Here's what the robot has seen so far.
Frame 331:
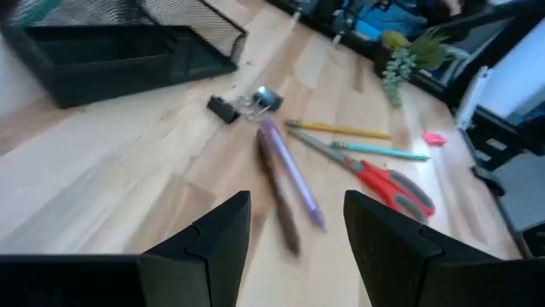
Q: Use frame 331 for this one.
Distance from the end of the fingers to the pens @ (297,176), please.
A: About 0.159m
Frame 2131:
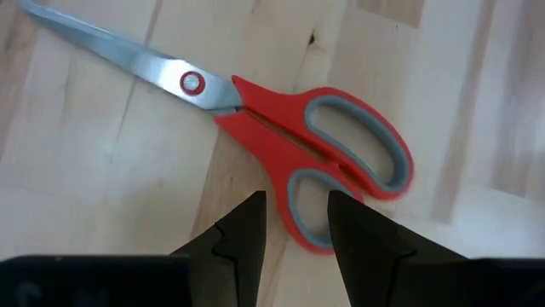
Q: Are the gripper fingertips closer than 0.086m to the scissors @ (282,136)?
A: Yes
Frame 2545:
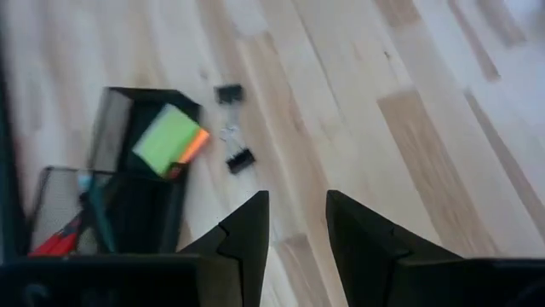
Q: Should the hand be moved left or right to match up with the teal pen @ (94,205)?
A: Left
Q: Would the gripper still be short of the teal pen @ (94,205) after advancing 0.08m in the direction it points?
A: Yes
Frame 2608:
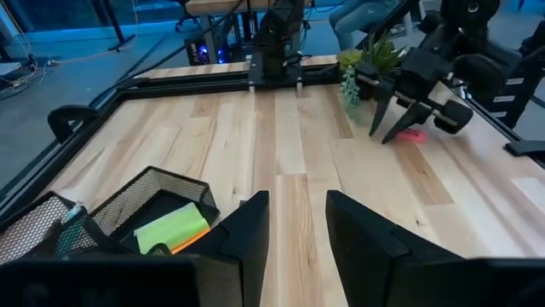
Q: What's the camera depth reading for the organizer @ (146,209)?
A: About 0.367m
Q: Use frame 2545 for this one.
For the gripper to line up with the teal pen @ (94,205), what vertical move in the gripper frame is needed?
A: Down by 0.081m
